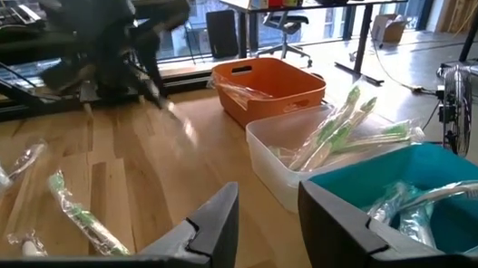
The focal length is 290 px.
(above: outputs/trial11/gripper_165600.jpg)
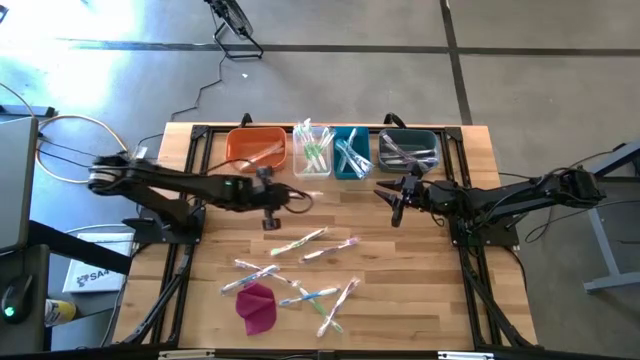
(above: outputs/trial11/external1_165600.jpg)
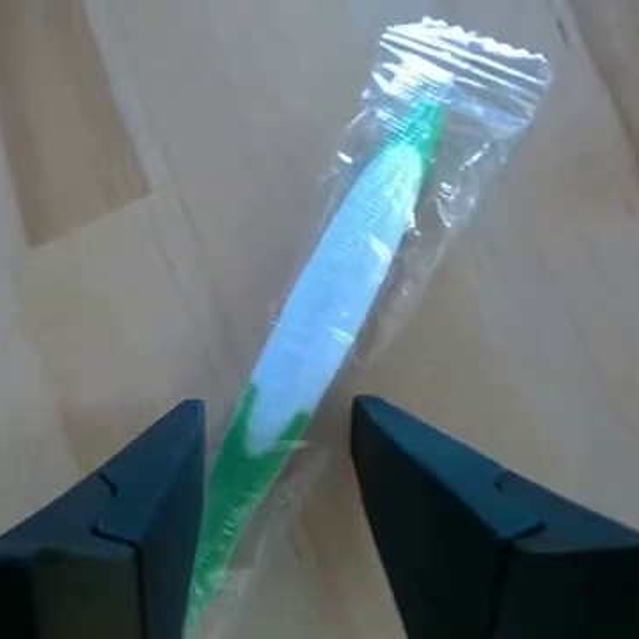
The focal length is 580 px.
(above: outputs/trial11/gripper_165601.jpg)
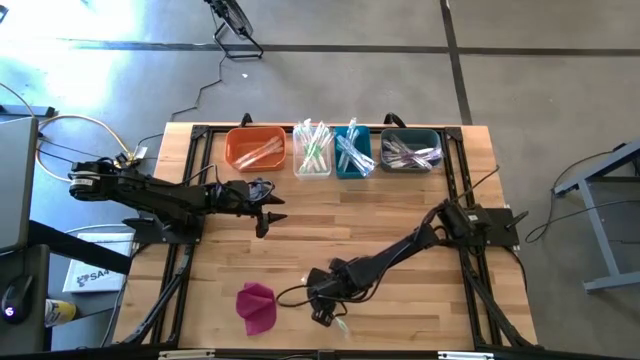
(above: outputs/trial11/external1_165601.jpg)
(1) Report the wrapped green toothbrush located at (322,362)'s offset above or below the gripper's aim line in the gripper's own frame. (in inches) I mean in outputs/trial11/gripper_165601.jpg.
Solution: up by 0.8
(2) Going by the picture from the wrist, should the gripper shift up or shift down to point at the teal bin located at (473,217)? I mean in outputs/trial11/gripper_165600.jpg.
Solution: down
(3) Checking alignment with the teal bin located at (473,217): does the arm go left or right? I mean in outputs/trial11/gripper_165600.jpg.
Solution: right
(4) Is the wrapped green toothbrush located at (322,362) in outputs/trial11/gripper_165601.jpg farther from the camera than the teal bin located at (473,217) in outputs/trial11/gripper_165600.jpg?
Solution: no
